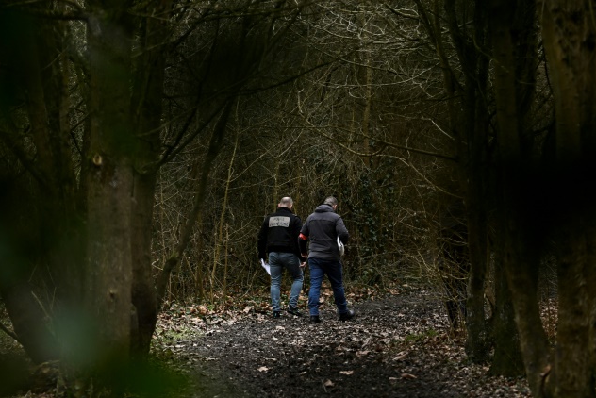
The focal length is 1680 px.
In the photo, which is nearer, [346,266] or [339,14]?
[339,14]

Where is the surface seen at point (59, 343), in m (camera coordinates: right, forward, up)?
(-0.70, 4.97, -0.43)

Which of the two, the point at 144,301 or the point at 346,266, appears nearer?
the point at 144,301

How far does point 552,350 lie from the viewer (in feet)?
42.0

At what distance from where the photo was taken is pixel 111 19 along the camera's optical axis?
36.9ft

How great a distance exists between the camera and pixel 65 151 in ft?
46.1

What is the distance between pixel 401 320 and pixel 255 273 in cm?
963

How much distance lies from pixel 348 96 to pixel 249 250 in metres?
4.39

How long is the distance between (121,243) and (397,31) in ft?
26.8

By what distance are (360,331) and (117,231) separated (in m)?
15.1

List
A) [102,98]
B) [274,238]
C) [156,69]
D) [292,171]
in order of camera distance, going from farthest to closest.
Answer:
[292,171] > [274,238] > [156,69] > [102,98]

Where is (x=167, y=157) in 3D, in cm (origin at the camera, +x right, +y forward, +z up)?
(-109, 1404, 34)

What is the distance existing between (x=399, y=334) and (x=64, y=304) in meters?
13.8

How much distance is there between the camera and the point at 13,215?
3659mm

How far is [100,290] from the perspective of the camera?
12763mm

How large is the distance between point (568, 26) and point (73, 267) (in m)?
3.82

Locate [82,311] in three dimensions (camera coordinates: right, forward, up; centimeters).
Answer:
(-65, 508, -34)

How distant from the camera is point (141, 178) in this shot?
1691cm

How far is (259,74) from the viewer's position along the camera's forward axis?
1019 centimetres

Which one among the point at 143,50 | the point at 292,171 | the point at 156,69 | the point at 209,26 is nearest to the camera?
the point at 143,50

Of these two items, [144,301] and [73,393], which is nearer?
[73,393]

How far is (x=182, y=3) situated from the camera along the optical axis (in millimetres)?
17205

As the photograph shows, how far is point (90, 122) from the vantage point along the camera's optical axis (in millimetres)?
13985
